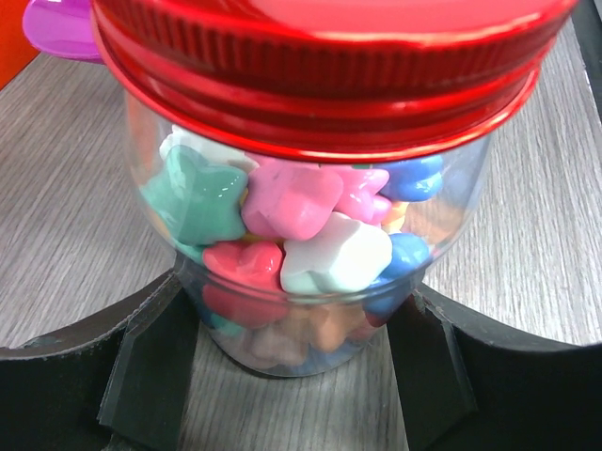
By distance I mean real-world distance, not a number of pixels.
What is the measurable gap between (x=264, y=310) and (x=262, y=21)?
2.44 inches

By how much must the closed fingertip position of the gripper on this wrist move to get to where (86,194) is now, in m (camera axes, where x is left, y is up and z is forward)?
(0.097, 0.033, 0.021)

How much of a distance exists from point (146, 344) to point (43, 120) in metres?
0.164

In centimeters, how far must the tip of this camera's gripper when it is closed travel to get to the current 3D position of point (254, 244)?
7.4

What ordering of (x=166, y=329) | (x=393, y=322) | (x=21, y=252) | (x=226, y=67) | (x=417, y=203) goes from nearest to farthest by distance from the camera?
(x=226, y=67), (x=417, y=203), (x=166, y=329), (x=393, y=322), (x=21, y=252)

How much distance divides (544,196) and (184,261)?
18.6 cm

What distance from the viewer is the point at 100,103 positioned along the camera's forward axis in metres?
0.200

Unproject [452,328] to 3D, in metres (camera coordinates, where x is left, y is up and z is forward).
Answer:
(-0.034, -0.023, 0.083)

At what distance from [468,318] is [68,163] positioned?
187mm

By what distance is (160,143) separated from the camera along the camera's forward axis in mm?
73

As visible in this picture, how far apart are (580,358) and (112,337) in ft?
0.263

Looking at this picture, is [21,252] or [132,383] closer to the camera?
[132,383]

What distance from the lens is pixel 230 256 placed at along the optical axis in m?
0.078

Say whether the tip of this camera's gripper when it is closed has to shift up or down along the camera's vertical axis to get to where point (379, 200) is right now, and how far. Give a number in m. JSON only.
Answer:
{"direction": "up", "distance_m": 0.024}

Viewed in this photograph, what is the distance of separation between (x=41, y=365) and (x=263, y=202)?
44 millimetres

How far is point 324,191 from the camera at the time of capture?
71 millimetres

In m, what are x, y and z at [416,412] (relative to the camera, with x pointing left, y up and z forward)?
(-0.033, -0.054, 0.107)

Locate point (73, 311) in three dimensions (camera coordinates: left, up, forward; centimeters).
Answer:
(9.0, -3.3, 14.4)

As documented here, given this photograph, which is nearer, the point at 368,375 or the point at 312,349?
the point at 312,349

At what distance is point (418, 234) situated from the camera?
3.30 inches

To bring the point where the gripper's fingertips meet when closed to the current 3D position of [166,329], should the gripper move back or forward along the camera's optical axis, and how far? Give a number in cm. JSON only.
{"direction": "back", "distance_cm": 4.6}

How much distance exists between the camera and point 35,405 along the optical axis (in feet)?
0.181

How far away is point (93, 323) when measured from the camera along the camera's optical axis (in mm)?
86

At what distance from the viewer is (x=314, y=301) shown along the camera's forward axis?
7.9cm

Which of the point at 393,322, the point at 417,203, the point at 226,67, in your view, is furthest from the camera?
the point at 393,322

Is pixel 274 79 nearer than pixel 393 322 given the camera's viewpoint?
Yes

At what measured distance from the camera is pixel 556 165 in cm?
20.1
